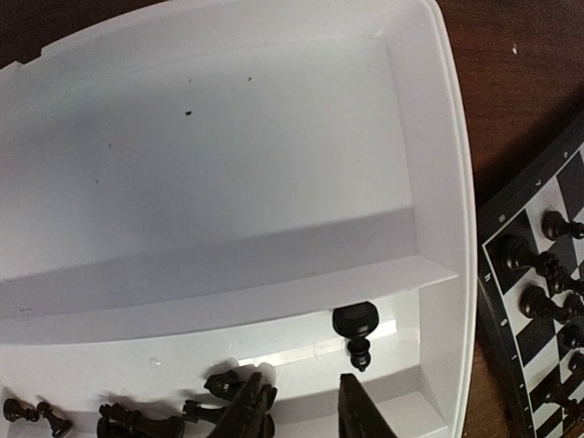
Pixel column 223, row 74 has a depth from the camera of 0.109 m.
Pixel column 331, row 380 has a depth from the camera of 0.137 m.
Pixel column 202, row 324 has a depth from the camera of 0.096 m.
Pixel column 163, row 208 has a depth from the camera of 0.115 m.
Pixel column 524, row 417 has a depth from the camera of 0.150 m.
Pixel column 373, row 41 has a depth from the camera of 0.113 m.
